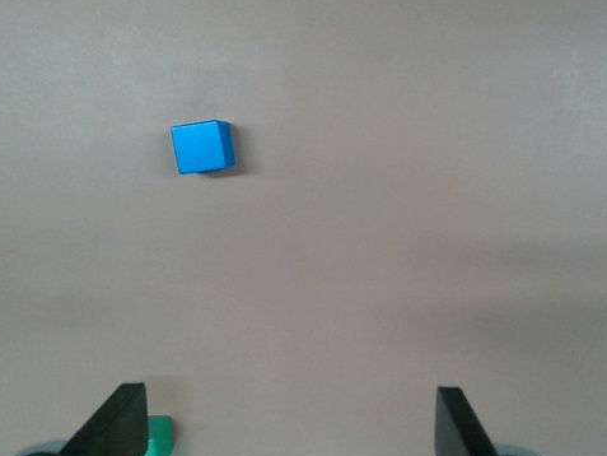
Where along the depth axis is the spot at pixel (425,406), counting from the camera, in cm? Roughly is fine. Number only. 58
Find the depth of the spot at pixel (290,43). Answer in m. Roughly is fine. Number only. 0.52
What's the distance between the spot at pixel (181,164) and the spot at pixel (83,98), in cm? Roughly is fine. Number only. 15
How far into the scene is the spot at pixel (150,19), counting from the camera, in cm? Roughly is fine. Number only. 53
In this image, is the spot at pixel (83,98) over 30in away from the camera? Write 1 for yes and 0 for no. 0
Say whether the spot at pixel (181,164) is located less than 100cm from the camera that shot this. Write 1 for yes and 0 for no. 1
